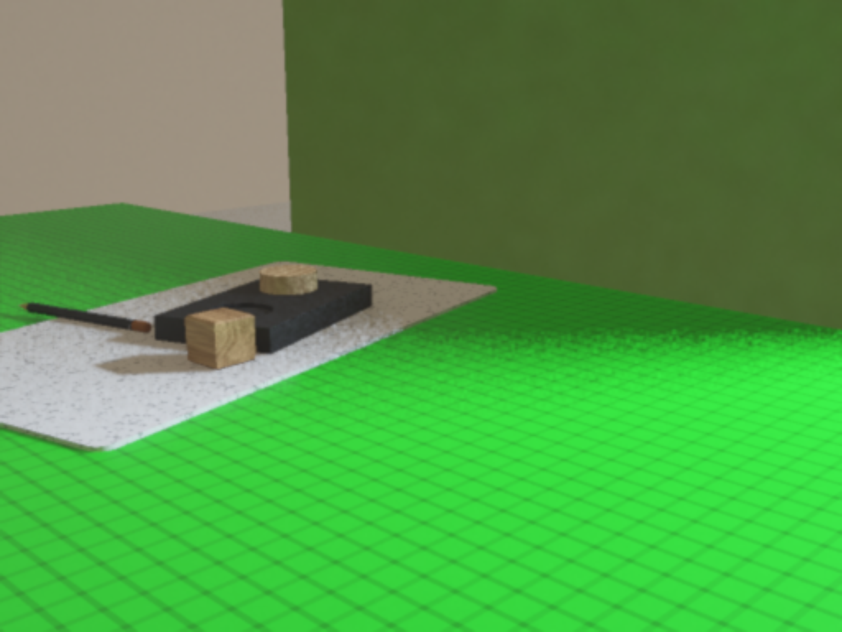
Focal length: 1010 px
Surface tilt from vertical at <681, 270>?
0 degrees
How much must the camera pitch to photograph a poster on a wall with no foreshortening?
14 degrees
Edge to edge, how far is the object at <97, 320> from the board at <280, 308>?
13 millimetres
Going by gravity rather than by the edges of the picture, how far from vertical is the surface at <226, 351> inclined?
0 degrees
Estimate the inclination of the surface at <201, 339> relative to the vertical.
0 degrees
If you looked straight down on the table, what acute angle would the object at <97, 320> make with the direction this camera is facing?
59 degrees
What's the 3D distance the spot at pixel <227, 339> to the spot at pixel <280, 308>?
76 millimetres
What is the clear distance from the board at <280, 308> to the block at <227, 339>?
5 millimetres
